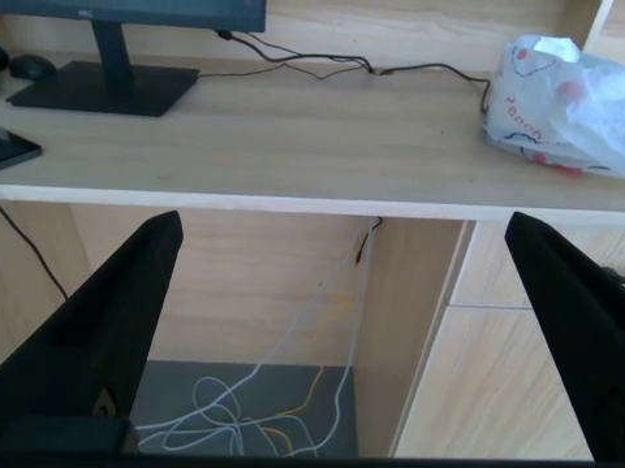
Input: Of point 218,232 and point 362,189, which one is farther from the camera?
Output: Point 218,232.
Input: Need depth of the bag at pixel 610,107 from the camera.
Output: 402mm.
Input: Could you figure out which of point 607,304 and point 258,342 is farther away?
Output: Point 258,342.
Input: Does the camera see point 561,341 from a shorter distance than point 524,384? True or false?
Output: True.
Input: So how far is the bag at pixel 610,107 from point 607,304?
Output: 397mm.
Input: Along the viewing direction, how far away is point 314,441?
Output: 1192mm.
